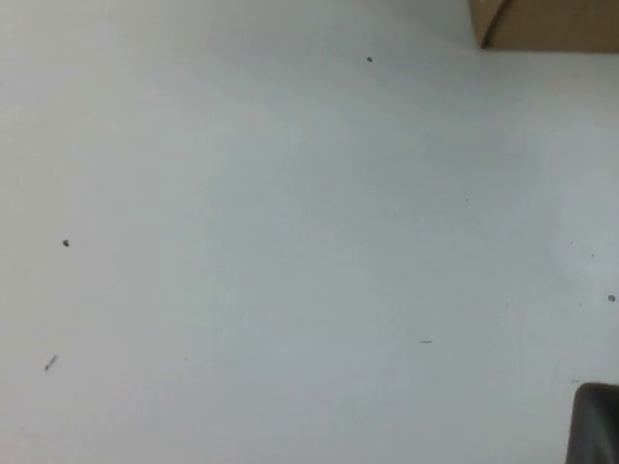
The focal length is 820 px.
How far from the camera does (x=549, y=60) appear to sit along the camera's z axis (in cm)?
41.5

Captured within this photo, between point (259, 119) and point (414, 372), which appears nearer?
point (414, 372)

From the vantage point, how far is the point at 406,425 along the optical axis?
33.0cm

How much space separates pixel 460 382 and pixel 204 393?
0.11 m

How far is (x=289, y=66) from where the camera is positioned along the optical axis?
39.2 cm

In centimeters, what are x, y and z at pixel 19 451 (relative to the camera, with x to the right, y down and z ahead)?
(-10.8, 8.2, 30.6)

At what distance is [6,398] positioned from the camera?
12.33 inches

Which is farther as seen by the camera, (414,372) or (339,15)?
(339,15)

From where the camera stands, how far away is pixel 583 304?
1.193 ft

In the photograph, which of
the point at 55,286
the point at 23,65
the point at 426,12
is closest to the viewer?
the point at 55,286

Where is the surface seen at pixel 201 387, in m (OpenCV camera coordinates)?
(-0.043, 0.062, 0.325)

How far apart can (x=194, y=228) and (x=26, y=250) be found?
68mm

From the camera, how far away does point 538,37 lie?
407 millimetres

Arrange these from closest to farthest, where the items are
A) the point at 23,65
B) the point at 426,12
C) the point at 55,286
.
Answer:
the point at 55,286 → the point at 23,65 → the point at 426,12

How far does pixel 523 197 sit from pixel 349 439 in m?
0.14

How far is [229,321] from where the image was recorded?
1.109ft

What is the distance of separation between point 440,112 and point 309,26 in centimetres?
7.6

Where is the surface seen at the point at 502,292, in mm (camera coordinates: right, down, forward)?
(86, 27, 360)

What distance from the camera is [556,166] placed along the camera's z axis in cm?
39.0

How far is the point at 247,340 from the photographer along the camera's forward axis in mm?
336

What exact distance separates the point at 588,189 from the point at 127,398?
0.23 metres

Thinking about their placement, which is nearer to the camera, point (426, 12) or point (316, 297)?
point (316, 297)

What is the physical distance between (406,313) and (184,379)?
0.322 ft
